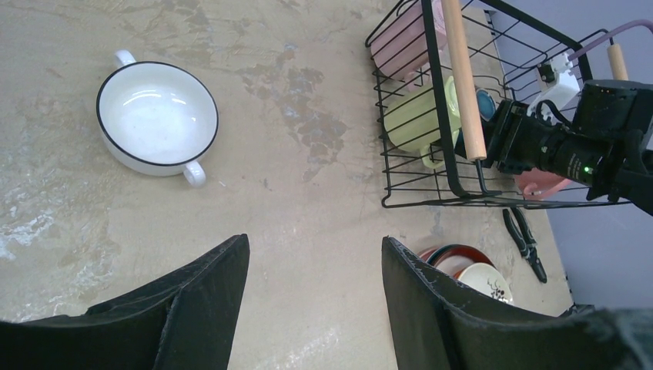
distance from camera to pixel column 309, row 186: 44.8 centimetres
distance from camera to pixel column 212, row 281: 10.1 centimetres
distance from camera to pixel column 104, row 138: 30.7 centimetres
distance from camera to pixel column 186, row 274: 9.7 centimetres
